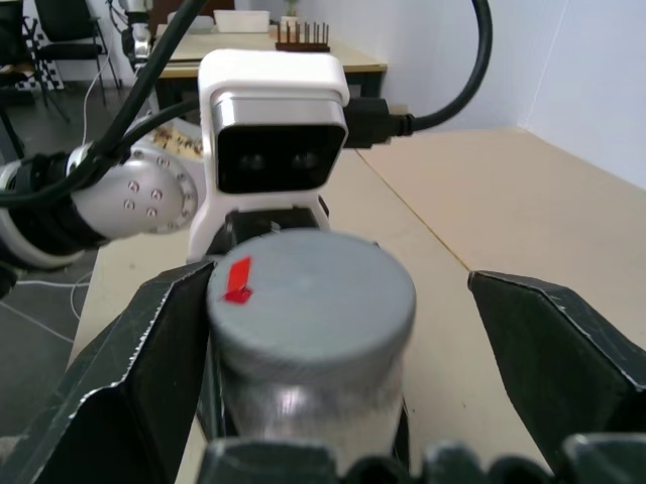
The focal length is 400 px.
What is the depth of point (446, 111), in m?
0.150
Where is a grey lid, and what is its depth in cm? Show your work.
Location: (326, 318)
Edge pixels: (207, 307), (414, 307)
Span in the image = 414 − 207 = 207 px
Physical span ≈ 4.3 cm
Depth = focal length × physical span / span in the image = 400 × 4.3 / 207 = 8.3 cm
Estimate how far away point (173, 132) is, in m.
0.209
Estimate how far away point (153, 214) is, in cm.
21.5
